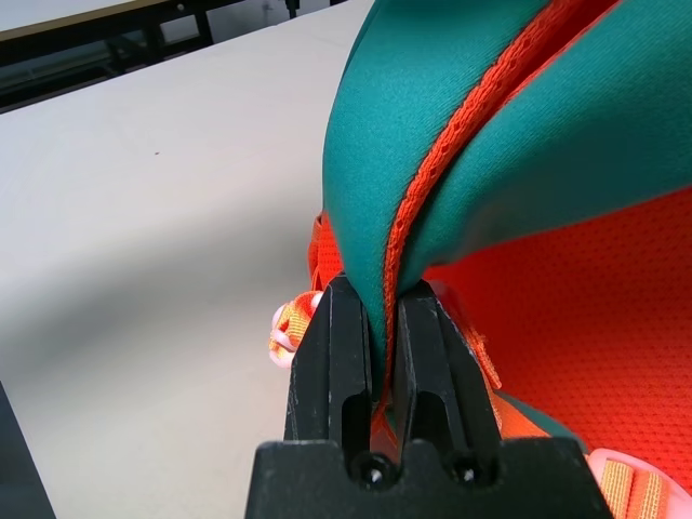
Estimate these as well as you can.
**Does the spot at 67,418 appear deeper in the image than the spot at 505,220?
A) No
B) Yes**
B

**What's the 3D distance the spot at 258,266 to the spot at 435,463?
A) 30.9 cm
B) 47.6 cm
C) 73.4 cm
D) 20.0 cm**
A

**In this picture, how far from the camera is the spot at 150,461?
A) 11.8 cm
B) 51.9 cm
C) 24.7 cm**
C

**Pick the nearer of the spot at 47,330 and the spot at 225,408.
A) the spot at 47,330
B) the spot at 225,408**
B

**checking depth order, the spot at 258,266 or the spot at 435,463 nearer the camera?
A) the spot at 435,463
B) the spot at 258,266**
A

